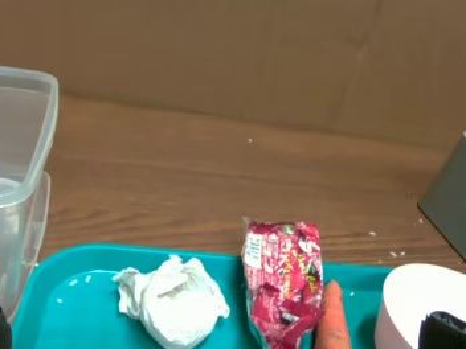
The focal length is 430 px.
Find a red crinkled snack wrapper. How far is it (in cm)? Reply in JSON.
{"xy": [281, 254], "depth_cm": 34.3}
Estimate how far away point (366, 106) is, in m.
0.670
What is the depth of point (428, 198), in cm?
51.8
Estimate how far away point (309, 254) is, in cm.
34.8
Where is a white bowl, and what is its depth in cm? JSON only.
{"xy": [424, 288], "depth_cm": 33.7}
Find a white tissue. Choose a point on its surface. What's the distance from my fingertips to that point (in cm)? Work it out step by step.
Where the fingertips would meet: at (210, 328), depth ≈ 9.5 cm
White tissue: at (171, 296), depth ≈ 28.3 cm
Ahead = object depth - fingertip depth = 28.3 - 9.5 = 18.8 cm
Right of the fingertips ≈ -2.8 cm
Down from the fingertips ≈ 4.5 cm
Total distance = √(ahead² + right² + down²) = √(18.8² + (-2.8)² + 4.5²) = 19.5 cm
